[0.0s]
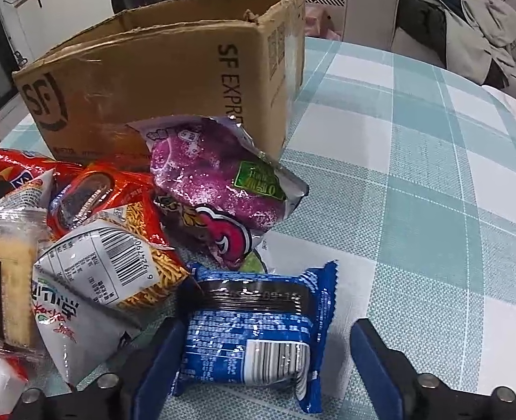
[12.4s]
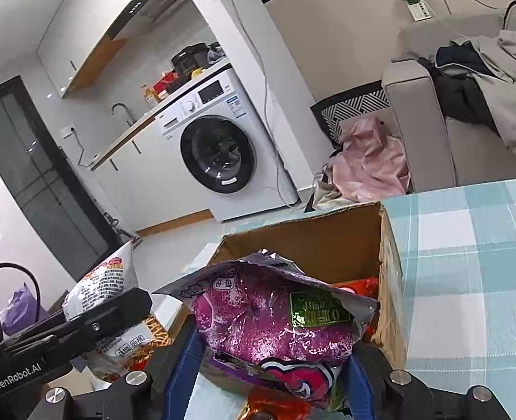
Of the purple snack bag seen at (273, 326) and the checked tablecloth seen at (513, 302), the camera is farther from the checked tablecloth.
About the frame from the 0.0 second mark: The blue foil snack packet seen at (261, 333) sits 110 millimetres from the camera.
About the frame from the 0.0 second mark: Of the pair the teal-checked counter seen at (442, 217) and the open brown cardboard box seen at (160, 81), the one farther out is the teal-checked counter.
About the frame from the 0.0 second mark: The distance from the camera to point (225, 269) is 139 millimetres.
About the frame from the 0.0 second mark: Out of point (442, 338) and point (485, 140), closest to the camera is point (442, 338).
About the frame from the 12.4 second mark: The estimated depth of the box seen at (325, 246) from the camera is 333 millimetres.
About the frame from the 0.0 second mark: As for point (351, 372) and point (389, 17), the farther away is point (389, 17).
